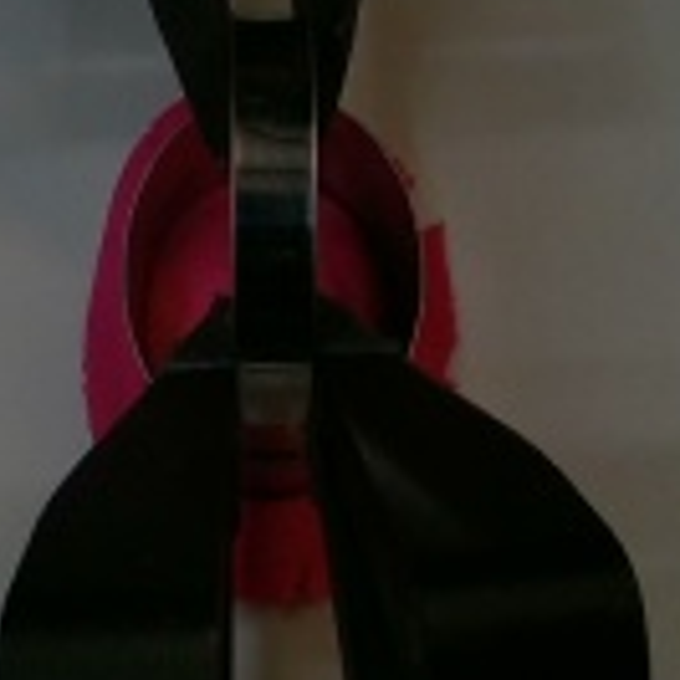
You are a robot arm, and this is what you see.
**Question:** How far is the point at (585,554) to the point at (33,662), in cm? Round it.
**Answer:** Roughly 5 cm.

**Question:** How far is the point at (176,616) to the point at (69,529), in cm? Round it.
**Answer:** Roughly 2 cm.

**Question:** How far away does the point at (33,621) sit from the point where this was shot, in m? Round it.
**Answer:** 0.07 m, roughly.

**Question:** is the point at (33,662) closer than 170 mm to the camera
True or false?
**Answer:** True.

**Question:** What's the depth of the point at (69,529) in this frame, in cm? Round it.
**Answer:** About 8 cm from the camera.

